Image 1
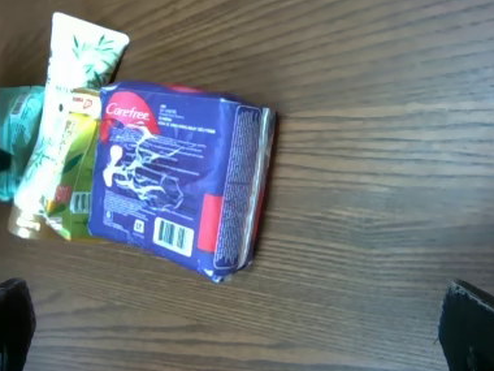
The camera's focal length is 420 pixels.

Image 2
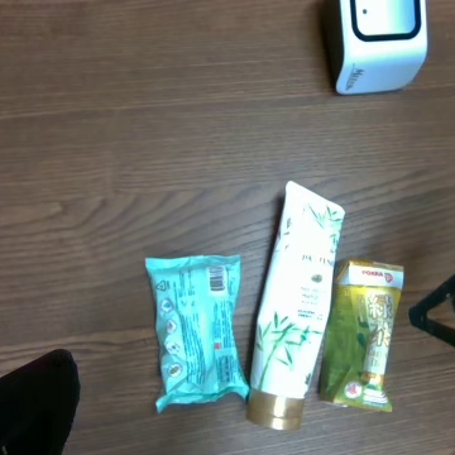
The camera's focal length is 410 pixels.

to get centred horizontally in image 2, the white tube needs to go left.
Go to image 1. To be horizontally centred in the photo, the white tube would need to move right.
